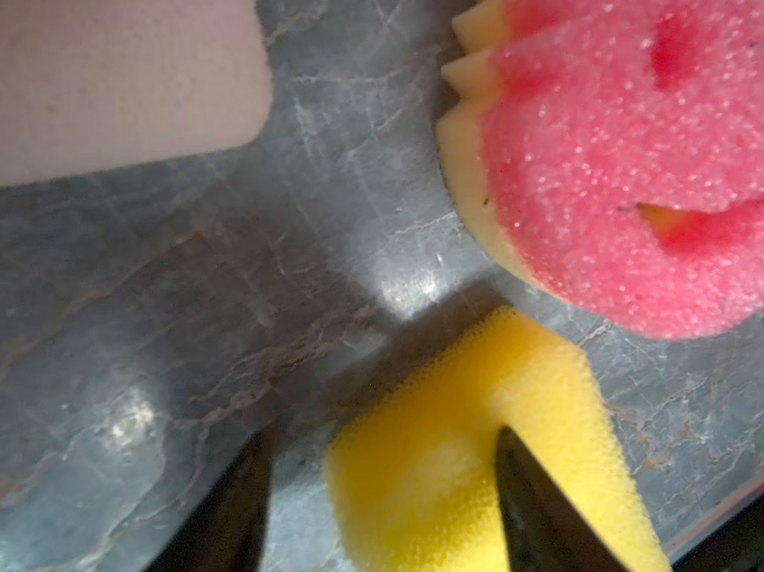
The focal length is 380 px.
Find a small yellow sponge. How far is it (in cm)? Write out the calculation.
Pixel: (411, 477)
Opposite edges: (342, 537), (611, 429)
Span in pixels = sqrt((611 - 342)**2 + (537 - 429)**2) = 290 px
True span ~ 7.4 cm
Depth = focal length * true span / span in pixels = 380 * 7.4 / 290 = 9.7 cm
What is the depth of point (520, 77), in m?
0.072
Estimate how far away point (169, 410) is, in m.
0.091
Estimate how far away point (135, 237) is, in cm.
8.2
